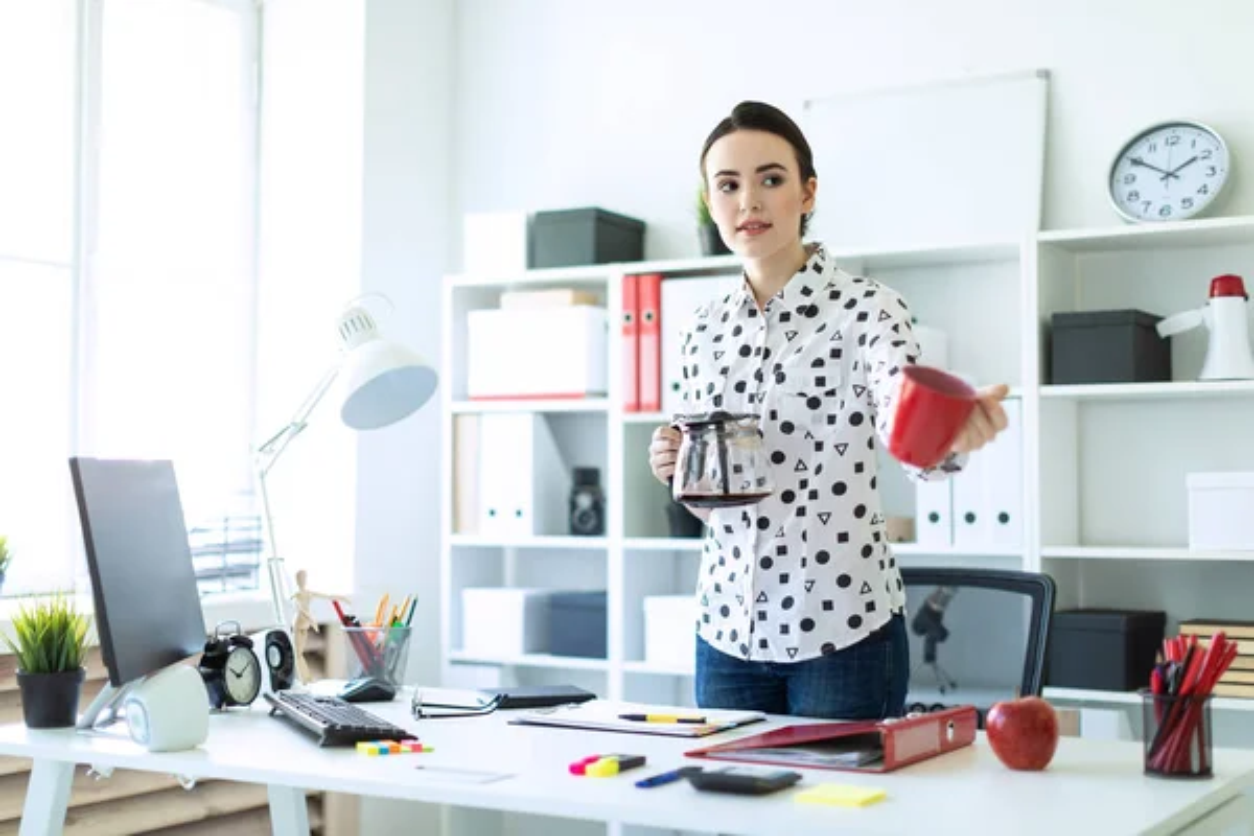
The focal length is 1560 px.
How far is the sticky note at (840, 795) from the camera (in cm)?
157.6
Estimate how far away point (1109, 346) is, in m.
3.434
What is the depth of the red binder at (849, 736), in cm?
182.6
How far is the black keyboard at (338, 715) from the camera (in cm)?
206.2
